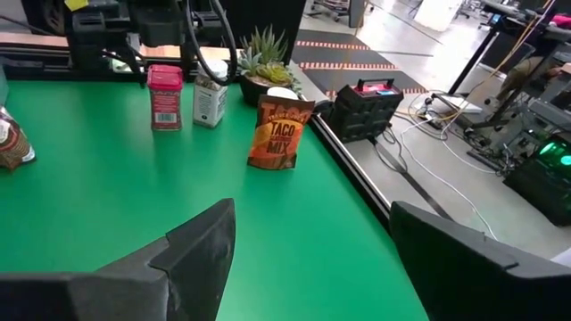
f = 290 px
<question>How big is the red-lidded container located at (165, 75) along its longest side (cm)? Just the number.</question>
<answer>9.9</answer>
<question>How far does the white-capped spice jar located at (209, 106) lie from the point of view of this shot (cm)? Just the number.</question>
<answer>47.1</answer>
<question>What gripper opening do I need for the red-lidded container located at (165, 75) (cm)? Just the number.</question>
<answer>4.0</answer>
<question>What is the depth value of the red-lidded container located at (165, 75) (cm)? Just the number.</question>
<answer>43.3</answer>
